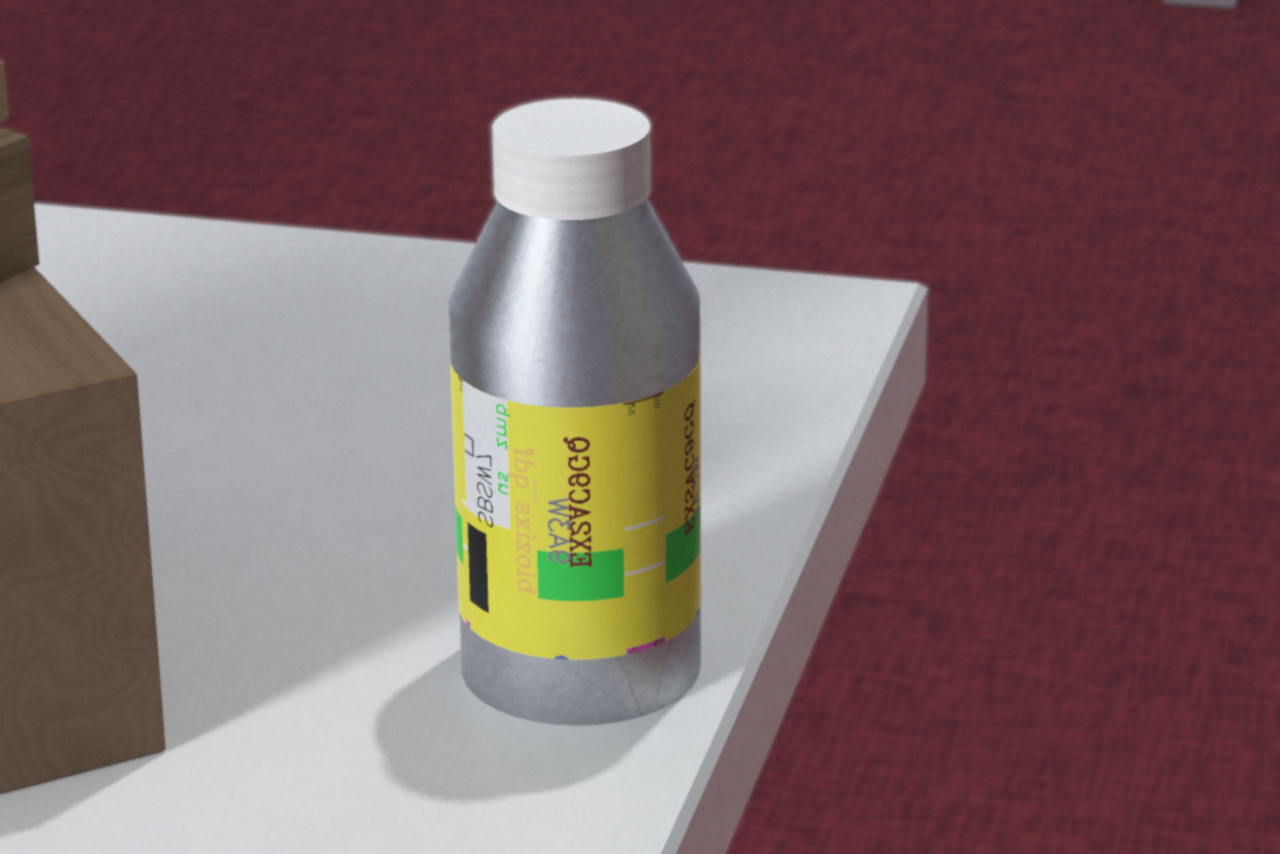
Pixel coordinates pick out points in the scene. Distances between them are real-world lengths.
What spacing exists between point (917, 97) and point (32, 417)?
101.60 inches

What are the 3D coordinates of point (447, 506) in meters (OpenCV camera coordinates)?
(-0.043, 0.018, 0.803)

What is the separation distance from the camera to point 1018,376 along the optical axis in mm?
2678

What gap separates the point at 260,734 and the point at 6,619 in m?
0.061

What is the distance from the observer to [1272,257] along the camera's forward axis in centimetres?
287.5

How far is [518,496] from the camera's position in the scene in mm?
697

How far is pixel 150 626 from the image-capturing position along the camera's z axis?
696 millimetres

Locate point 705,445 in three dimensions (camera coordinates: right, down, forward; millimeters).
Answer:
(15, 4, 830)

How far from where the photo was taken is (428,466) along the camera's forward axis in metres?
0.821

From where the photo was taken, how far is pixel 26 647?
685 millimetres

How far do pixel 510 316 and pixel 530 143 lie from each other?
3.3 cm

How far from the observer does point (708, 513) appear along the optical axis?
79.9 cm

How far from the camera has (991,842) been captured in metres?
2.103

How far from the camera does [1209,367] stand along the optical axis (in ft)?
8.824

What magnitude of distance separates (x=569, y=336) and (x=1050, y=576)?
5.716 ft

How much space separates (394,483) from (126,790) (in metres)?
0.138

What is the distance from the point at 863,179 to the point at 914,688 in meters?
0.852

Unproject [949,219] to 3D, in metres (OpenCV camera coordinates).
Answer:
(0.252, -0.169, 2.952)
